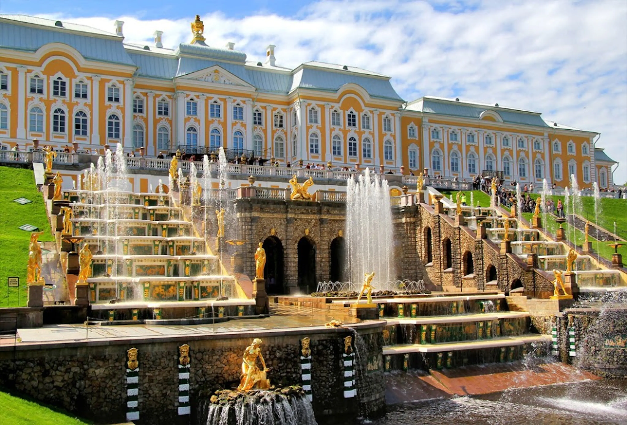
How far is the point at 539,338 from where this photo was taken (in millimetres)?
26969

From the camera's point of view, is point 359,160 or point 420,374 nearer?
point 420,374

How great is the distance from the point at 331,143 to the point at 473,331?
120ft

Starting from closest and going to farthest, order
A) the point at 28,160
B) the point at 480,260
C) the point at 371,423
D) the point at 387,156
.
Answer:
the point at 371,423 → the point at 480,260 → the point at 28,160 → the point at 387,156

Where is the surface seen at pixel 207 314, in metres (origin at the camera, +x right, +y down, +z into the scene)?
(-3.73, 3.60, 23.95)

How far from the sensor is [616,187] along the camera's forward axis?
79.9 m

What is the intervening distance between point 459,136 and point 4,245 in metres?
51.5

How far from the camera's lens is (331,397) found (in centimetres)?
1875

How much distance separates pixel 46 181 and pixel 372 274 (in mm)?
21029

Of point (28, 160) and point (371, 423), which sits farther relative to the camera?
point (28, 160)

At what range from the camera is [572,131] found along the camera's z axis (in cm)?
7656

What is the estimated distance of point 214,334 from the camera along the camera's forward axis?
1759 cm

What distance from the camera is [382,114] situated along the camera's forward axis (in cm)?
6378

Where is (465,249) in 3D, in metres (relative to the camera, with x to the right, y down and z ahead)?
(8.13, 1.98, 36.34)

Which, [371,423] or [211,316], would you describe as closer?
[371,423]

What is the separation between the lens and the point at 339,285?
3859 cm

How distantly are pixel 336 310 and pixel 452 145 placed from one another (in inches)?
1849

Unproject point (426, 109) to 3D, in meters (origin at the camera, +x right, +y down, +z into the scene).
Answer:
(11.37, -10.44, 68.62)

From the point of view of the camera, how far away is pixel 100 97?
5250 centimetres

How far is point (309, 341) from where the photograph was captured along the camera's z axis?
1869 cm

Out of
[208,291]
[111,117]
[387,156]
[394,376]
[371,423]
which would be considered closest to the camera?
[371,423]

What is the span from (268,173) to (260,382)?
101 feet

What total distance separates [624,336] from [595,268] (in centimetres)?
1092
